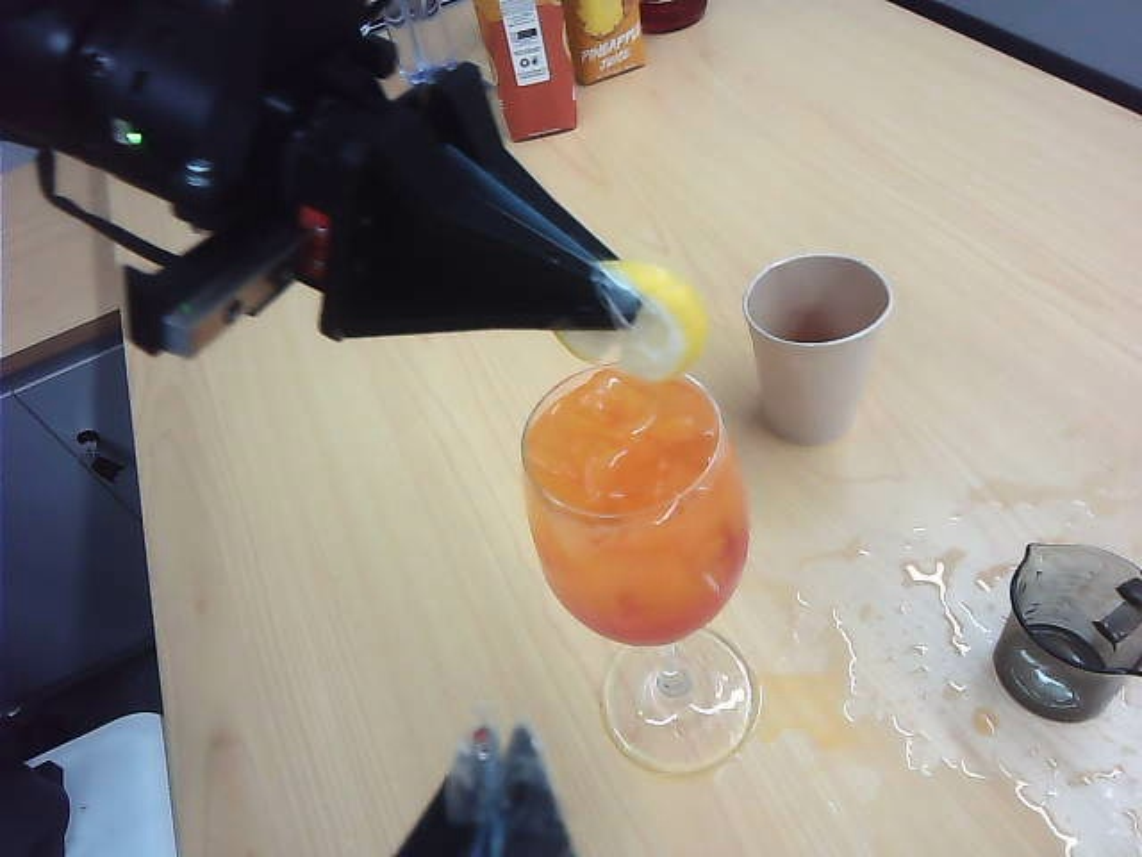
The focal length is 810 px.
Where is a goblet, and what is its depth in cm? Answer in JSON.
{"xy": [639, 554], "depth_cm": 24.4}
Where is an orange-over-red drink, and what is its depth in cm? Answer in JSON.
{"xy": [628, 468], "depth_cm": 25.1}
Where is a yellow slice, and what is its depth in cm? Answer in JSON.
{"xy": [653, 322], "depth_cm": 22.8}
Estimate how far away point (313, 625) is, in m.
0.468
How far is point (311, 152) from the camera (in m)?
0.189
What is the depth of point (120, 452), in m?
1.081
